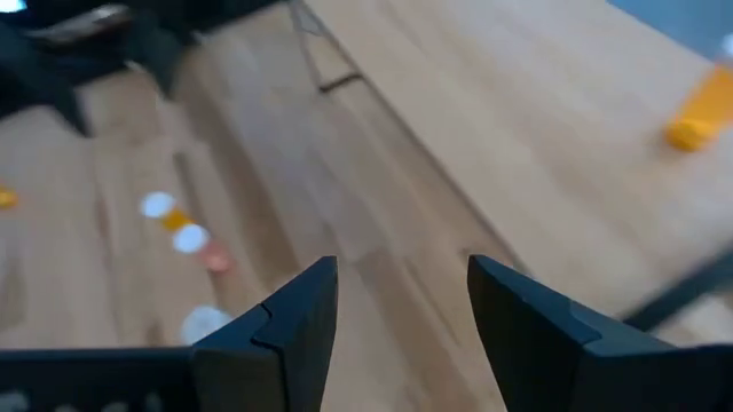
How far past the fingertips, in the pointing direction, is the white cap at column 158, row 201?
0.232 meters.
right of the claw: the white cap at column 158, row 201? Answer yes or no.
No.
